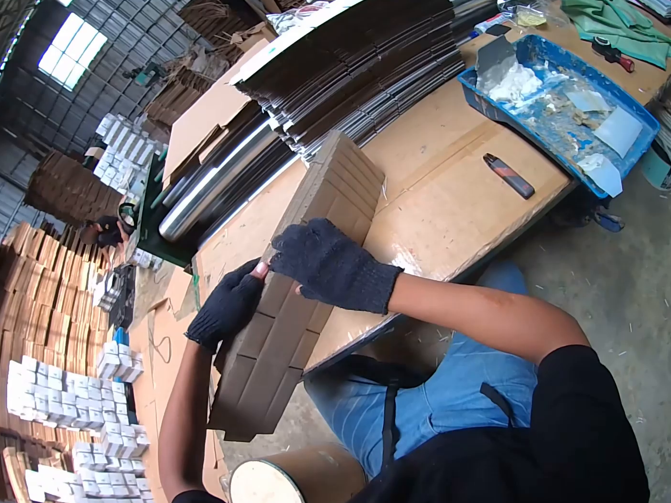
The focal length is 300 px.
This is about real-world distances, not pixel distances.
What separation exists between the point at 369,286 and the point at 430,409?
351mm

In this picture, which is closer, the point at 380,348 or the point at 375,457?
the point at 375,457

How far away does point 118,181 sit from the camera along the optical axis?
2953mm

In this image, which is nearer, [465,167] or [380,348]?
[465,167]

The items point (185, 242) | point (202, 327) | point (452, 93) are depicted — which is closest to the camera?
point (202, 327)

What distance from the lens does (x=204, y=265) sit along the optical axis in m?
0.779

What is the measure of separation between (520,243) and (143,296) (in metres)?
3.377

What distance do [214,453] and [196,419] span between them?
1592 millimetres

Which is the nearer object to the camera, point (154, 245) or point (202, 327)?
point (202, 327)

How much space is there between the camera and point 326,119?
57.5 centimetres

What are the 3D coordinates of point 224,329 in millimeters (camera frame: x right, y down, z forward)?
(-154, 107, 380)

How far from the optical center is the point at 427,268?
44.8 cm

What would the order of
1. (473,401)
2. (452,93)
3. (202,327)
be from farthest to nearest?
(452,93) > (473,401) > (202,327)

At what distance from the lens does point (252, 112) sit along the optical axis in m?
0.643

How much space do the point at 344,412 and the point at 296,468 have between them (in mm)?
406

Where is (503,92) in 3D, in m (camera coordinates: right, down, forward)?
(0.342, -0.331, 0.471)

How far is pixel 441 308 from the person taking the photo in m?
0.320

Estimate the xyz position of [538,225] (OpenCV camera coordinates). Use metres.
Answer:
(0.888, -0.124, 1.069)

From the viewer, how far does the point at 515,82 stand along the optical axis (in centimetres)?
45.5

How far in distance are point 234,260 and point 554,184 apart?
0.710m

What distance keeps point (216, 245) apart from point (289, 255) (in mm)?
486

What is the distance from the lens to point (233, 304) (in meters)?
0.377

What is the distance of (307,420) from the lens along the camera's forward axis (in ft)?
4.176
